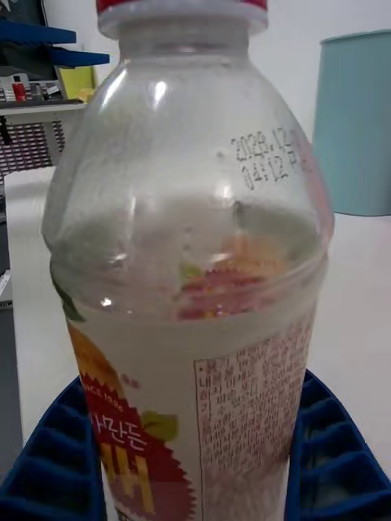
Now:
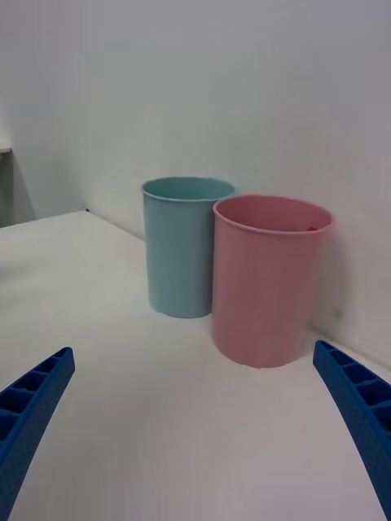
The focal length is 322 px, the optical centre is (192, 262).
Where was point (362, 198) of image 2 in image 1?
out of view
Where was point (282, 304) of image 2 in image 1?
out of view
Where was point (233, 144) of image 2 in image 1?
out of view
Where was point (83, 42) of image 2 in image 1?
out of view
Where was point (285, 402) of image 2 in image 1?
out of view
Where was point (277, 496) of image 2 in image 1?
out of view
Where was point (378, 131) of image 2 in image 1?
out of view
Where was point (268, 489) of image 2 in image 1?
out of view
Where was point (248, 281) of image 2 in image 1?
out of view
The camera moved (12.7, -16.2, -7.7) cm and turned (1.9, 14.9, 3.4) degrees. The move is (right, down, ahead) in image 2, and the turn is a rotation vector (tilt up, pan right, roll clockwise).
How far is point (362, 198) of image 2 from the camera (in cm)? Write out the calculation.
Same point in image 1: out of view, so can't triangulate
Depth by eye ≈ 44.1 cm
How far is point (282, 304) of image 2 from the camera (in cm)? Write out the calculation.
Same point in image 1: out of view, so can't triangulate
Depth by eye ≈ 42.7 cm
